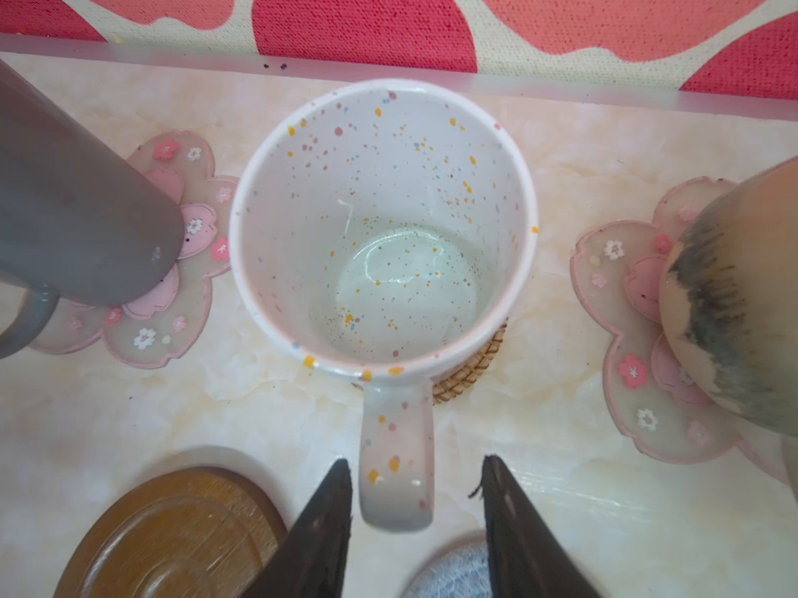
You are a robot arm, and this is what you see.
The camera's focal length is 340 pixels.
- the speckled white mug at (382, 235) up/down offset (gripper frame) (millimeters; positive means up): +32
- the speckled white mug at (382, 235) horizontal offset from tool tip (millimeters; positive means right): -14
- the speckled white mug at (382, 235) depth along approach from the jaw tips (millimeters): 103
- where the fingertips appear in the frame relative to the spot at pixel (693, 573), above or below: above
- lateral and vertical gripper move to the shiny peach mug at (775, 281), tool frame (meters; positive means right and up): +0.113, +0.042
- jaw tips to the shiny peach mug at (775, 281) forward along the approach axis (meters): 0.030
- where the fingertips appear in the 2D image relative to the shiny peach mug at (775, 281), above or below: below
